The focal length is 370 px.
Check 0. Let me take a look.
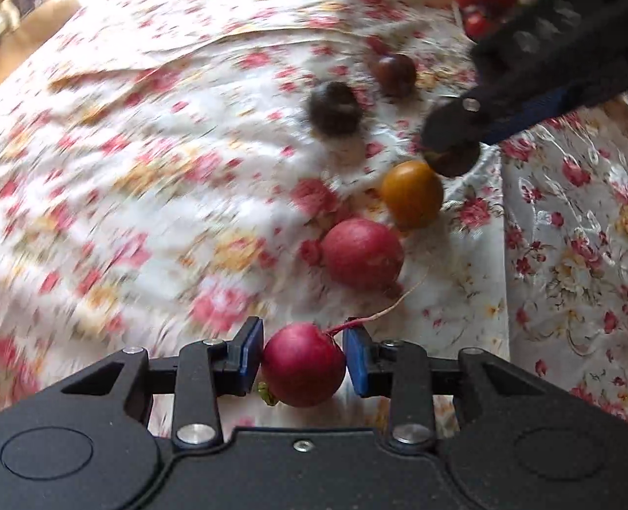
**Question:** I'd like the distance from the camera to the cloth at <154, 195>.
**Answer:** 213mm.

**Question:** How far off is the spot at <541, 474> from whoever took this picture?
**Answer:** 45mm.

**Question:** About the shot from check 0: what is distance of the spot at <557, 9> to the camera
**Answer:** 62mm.

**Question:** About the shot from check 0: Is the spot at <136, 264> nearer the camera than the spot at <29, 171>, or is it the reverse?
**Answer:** The spot at <136, 264>.

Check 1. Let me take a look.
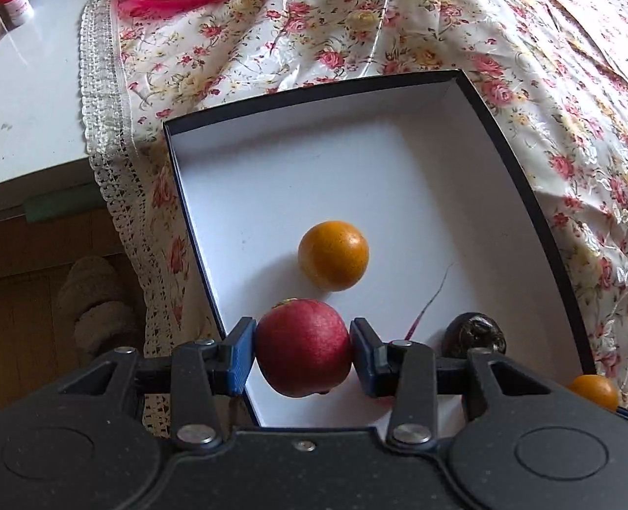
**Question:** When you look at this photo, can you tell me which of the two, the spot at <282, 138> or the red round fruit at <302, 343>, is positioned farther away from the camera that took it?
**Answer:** The spot at <282, 138>.

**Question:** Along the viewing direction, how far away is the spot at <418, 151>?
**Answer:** 251mm.

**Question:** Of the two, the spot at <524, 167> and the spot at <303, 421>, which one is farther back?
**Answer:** The spot at <524, 167>.

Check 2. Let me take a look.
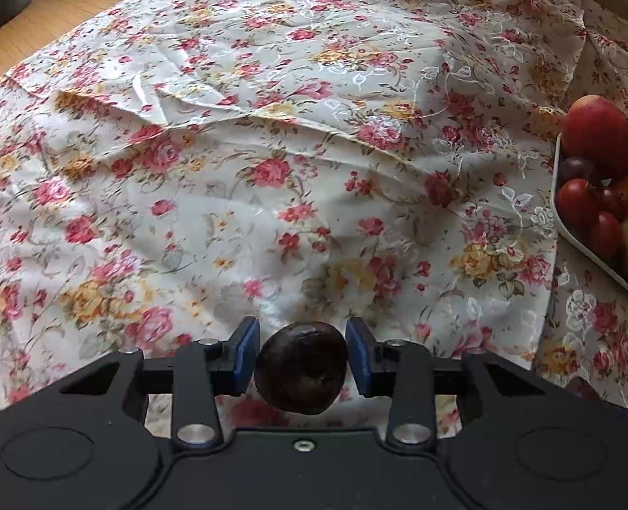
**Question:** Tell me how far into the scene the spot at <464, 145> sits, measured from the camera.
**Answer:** 248mm.

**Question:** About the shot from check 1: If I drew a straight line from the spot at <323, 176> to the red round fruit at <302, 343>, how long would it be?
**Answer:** 140mm.

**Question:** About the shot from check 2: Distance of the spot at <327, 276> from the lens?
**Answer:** 197mm.

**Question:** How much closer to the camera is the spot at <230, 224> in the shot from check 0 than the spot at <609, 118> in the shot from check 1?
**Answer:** 70mm.

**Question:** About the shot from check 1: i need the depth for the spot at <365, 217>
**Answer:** 231mm.

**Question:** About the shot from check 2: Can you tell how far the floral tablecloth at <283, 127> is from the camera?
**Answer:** 230mm.

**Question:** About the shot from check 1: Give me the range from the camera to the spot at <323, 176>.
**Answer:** 233mm.

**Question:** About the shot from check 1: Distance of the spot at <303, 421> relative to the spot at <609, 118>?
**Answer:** 401mm.

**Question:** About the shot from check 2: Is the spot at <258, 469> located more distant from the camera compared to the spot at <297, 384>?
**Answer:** No.

